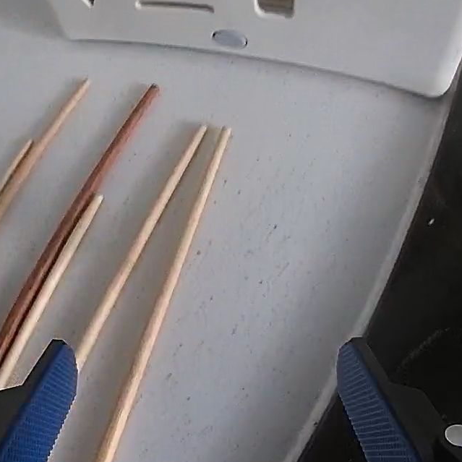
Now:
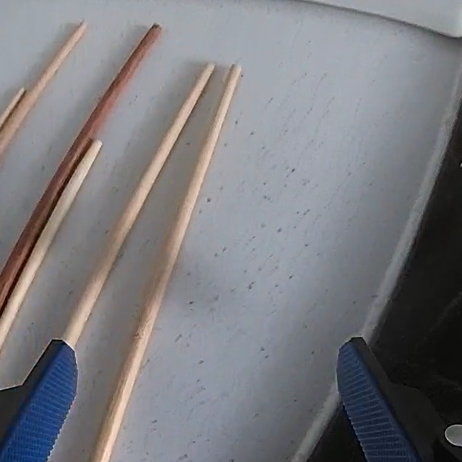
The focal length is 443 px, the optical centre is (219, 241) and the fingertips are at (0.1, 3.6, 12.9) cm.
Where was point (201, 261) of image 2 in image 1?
[190, 308]
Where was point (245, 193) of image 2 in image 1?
[231, 247]
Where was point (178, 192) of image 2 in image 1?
[171, 246]
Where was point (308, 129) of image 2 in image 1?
[291, 188]
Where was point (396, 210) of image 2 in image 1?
[370, 262]
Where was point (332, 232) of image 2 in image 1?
[311, 283]
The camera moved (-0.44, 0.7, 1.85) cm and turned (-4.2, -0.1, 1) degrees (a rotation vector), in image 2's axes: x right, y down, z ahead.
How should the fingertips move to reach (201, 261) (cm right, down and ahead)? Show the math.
Match in image 1: (190, 308)
Lens distortion: small
With the camera's turn undone = (190, 308) rotated by (4.2, 0.1, -1) degrees = (192, 276)
Parallax in y = 276 - 261 = 15 px
Pixels from centre = 276 - 241 = 35 px
Depth = (focal length * move down - pixels from centre * move ahead) / parallax = (443 * 0.7 - 35 * 1.85) / 15 = (310.1 - 64.75) / 15 = 245.35 / 15 = 16.4 cm
Right of the camera = (x - centre x) * depth / focal length = (201 - 219) * 16.4 / 443 = -0.7 cm
Down from the camera = (y - centre y) * depth / focal length = (261 - 241) * 16.4 / 443 = 0.7 cm
From the fingertips = (right, down, depth) - fingertips = (-0.7, 0.7, 16.4) - (0.1, 3.6, 12.9) = (-0.8, -2.9, 3.5) cm
If I closed now, would that point be between the fingertips? no
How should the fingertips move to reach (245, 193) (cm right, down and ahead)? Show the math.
Match in image 1: (231, 247)
Lens distortion: small
With the camera's turn undone = (231, 247) rotated by (4.2, 0.1, -1) degrees = (232, 214)
Parallax in y = 214 - 193 = 21 px
Pixels from centre = 214 - 241 = -27 px
Depth = (focal length * move down - pixels from centre * move ahead) / parallax = (443 * 0.7 - (-27) * 1.85) / 21 = (310.1 - (-49.95)) / 21 = 360.05 / 21 = 17.1 cm
Right of the camera = (x - centre x) * depth / focal length = (245 - 219) * 17.1 / 443 = 1.0 cm
Down from the camera = (y - centre y) * depth / focal length = (193 - 241) * 17.1 / 443 = -1.9 cm
From the fingertips = (right, down, depth) - fingertips = (1.0, -1.9, 17.1) - (0.1, 3.6, 12.9) = (0.9, -5.5, 4.2) cm
If I closed now, would that point be between the fingertips? no
